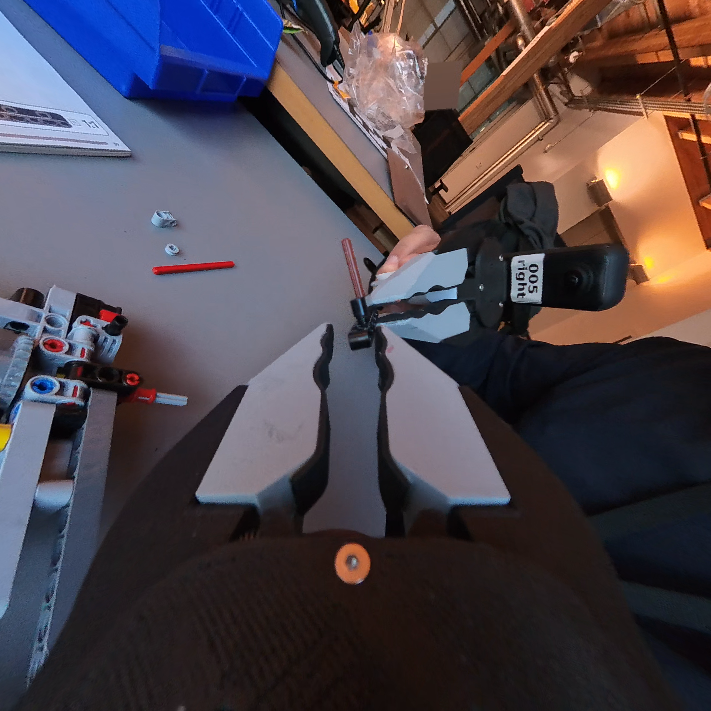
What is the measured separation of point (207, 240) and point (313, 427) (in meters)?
0.218

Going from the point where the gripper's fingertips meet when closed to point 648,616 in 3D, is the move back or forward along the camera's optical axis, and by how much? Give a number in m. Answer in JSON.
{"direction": "forward", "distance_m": 0.024}

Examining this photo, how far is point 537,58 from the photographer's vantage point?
2643 millimetres

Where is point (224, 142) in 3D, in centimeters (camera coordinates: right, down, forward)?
(-14.1, -23.0, 32.2)

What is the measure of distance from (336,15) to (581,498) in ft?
24.613

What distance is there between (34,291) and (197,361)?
0.256 ft

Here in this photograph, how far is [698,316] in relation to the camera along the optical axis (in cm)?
245.5

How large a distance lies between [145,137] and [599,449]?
453mm

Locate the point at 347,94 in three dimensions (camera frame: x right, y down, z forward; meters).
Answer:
(-0.014, -0.496, 0.567)

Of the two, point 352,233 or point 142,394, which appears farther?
point 352,233

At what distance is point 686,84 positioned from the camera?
324.1cm

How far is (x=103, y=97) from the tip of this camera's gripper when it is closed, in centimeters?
27.8

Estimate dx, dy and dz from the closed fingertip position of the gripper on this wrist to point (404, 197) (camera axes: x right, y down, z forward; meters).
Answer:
(0.082, -0.249, 0.348)

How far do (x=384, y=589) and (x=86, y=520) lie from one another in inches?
3.73

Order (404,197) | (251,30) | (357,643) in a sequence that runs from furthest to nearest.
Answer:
(404,197)
(251,30)
(357,643)

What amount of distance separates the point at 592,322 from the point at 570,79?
3971 millimetres

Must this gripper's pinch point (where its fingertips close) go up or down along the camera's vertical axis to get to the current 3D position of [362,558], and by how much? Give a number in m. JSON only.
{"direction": "down", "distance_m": 0.050}

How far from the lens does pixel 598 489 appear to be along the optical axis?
0.768ft

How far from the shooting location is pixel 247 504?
6.3cm

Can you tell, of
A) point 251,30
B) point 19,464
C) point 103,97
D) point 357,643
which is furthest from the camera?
point 251,30

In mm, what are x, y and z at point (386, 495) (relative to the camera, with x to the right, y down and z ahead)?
(8, 37, 78)

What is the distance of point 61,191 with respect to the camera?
172 mm

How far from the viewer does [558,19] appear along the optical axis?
2495 mm

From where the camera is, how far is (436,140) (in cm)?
282.6

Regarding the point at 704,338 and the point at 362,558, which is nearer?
the point at 362,558

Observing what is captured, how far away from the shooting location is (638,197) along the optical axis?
414.8cm

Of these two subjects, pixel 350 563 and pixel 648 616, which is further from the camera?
pixel 648 616
